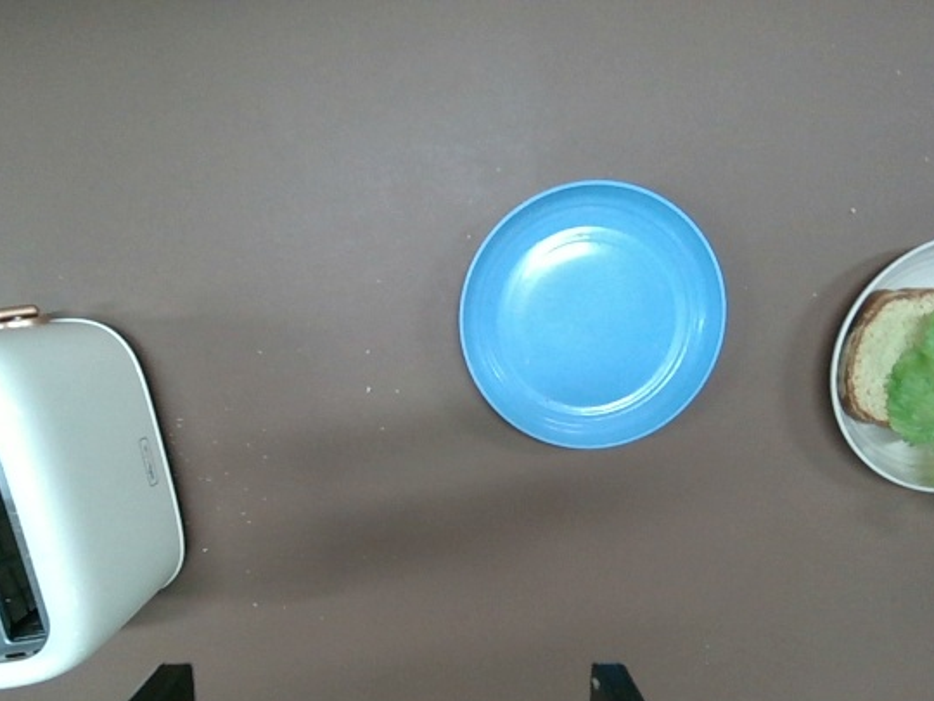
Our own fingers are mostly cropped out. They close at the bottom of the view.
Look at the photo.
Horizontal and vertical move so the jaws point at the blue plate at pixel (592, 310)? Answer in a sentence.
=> The move is 5.0 in to the right and 4.6 in up.
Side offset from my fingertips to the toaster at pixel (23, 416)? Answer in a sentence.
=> It's 9.1 in to the left.
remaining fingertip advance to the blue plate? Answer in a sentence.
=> That'd be 14.2 in.
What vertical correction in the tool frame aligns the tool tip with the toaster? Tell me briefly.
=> Target offset 1.8 in up.
